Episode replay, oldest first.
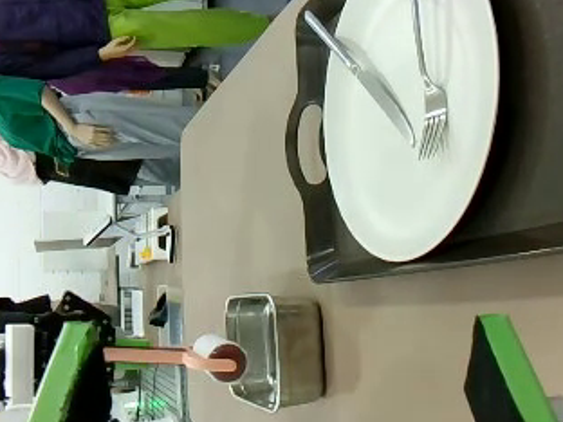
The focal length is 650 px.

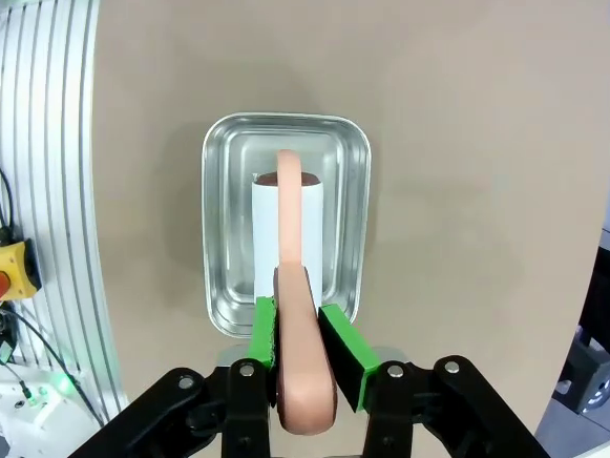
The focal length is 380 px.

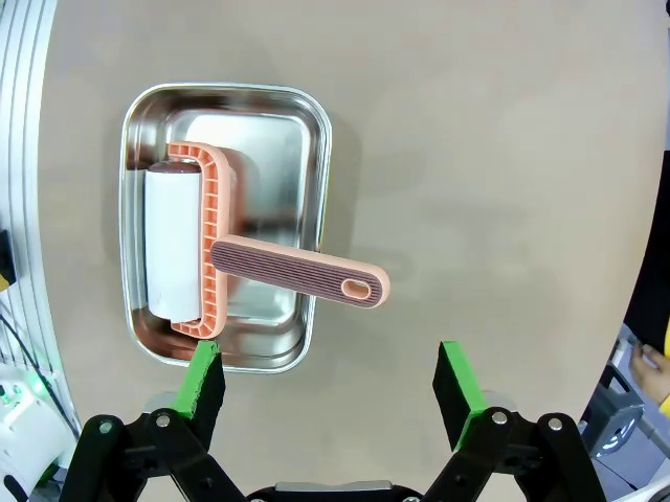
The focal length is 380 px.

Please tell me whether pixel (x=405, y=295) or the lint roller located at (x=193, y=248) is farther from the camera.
pixel (x=405, y=295)
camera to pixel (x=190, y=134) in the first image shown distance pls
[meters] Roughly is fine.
1.3
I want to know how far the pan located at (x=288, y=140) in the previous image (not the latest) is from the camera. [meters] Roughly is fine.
0.3
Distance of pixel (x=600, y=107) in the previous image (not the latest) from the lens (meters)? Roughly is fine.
0.3
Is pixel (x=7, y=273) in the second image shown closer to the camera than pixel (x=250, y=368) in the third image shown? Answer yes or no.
no
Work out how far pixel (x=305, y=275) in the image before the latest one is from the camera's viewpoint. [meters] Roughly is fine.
0.2
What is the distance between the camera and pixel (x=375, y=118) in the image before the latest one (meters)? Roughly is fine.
0.3
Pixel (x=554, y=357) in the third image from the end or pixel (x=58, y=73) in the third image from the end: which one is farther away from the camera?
pixel (x=58, y=73) in the third image from the end
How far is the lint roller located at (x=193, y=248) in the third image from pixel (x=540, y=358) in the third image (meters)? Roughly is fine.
0.3
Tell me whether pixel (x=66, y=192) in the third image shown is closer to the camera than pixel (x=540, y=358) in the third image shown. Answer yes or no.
yes
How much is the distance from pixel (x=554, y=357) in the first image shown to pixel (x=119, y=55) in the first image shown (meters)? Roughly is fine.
2.4
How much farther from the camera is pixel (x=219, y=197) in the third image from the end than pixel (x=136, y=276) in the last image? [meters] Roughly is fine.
0.8
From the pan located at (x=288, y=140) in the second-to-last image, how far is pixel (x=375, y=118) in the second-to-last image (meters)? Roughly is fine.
0.1
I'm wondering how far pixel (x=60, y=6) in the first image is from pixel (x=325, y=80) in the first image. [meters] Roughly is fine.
2.0
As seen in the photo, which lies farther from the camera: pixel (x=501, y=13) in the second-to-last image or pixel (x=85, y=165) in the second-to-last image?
pixel (x=85, y=165) in the second-to-last image
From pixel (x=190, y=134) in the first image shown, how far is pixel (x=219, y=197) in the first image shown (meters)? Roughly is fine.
0.3
